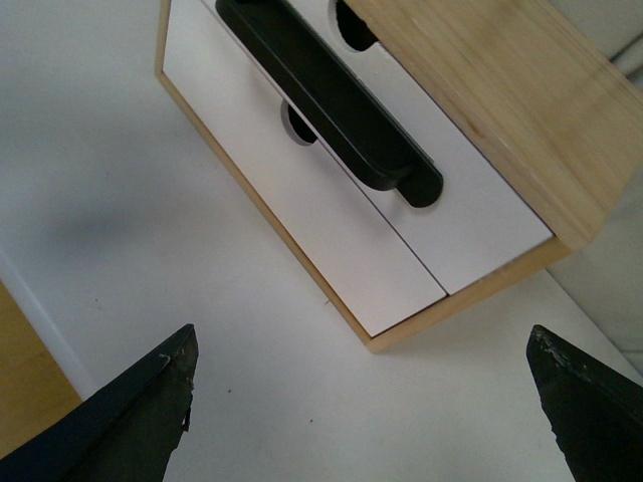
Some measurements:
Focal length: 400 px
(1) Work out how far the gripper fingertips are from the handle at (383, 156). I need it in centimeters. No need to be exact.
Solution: 14
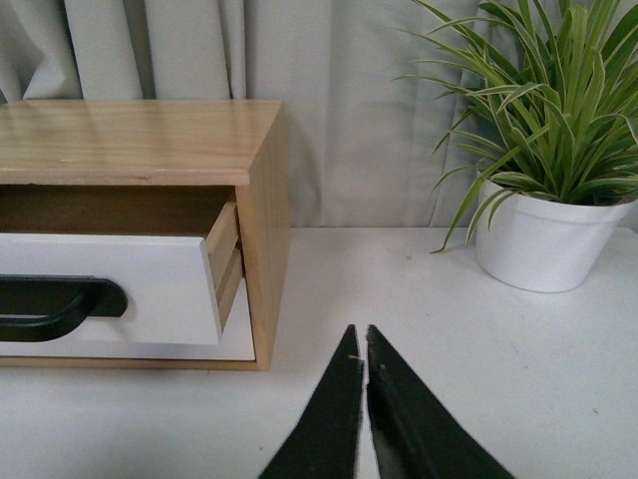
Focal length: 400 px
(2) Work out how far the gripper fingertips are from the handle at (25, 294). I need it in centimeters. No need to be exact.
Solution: 23
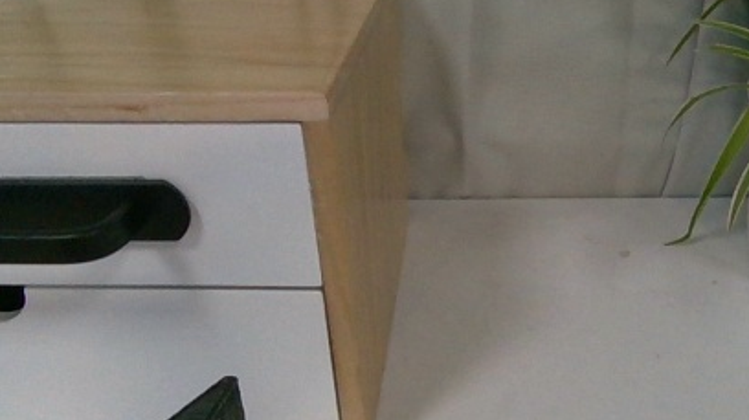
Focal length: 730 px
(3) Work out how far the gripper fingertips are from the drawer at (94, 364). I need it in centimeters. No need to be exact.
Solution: 32
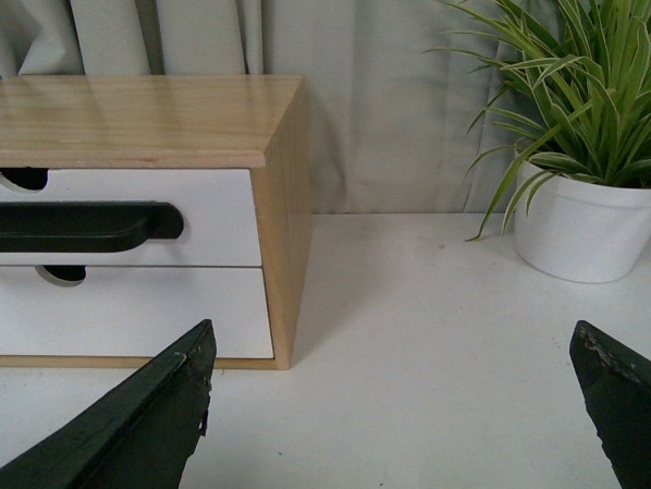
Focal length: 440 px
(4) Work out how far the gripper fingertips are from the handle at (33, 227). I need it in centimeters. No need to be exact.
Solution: 29
